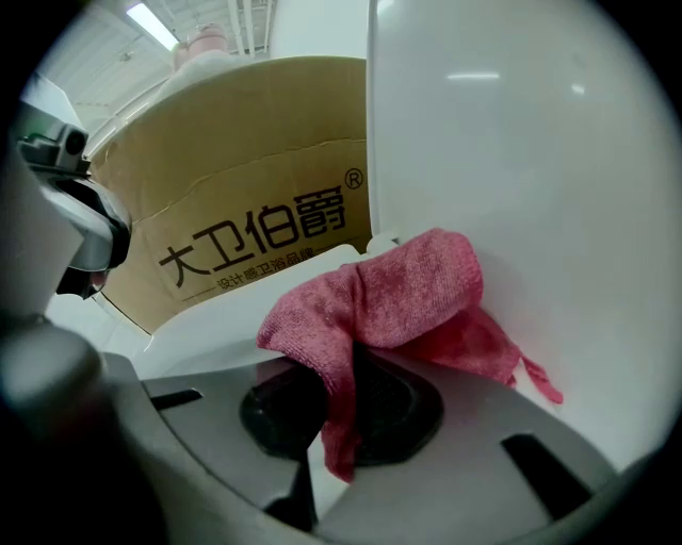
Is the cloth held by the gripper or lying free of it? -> Held by the gripper
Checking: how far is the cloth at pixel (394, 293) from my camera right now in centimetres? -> 10.1 cm
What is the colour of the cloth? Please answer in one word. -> Pink
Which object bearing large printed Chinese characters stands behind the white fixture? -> A cardboard box stands behind the white fixture.
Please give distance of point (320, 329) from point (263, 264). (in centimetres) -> 23.7 cm
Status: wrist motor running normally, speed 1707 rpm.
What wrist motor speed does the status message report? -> 1707 rpm
